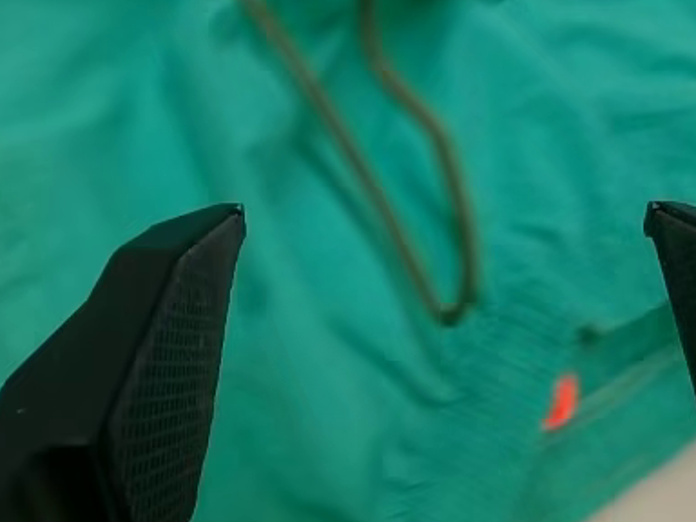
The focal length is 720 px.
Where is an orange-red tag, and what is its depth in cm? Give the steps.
Position in the image: (560, 399)
Edges: (555, 429), (573, 376)
Size in the image = sqrt((573 - 555)**2 + (429 - 376)**2) = 56 px
Physical size ~ 1.7 cm
Distance = focal length * physical size / size in the image = 720 * 1.7 / 56 = 21.9 cm
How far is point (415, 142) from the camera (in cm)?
24.2
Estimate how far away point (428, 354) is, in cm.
21.1
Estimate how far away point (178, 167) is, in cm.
20.9
